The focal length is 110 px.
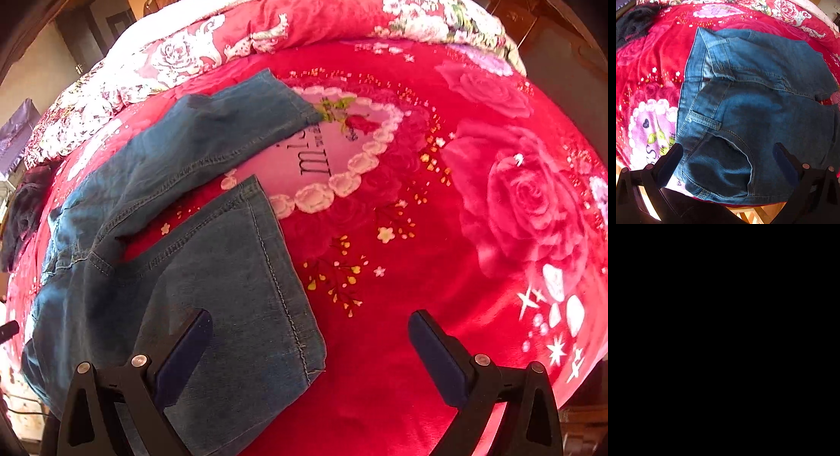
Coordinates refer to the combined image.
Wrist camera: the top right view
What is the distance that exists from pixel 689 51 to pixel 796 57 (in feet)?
0.999

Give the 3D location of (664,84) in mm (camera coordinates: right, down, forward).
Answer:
(-132, -57, 187)

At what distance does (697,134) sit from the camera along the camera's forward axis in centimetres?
14.5

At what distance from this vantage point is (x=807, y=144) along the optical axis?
0.169m

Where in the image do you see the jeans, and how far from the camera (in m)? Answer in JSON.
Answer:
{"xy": [759, 112], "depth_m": 0.175}

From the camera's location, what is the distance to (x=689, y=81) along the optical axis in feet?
0.625

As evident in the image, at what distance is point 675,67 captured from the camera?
0.200m

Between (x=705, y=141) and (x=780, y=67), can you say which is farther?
(x=780, y=67)

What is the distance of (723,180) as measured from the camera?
0.368 ft

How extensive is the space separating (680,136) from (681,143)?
10mm

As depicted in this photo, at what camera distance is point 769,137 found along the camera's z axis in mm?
169

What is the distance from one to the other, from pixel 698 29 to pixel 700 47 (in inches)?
2.85

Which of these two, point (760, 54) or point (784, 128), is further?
point (760, 54)

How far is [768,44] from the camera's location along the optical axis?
9.17 inches

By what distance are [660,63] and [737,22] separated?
28.9 cm

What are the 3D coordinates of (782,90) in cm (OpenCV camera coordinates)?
(11.3, -4.6, 19.7)

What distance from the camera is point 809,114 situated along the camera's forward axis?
0.610 ft

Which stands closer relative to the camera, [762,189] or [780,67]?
[762,189]
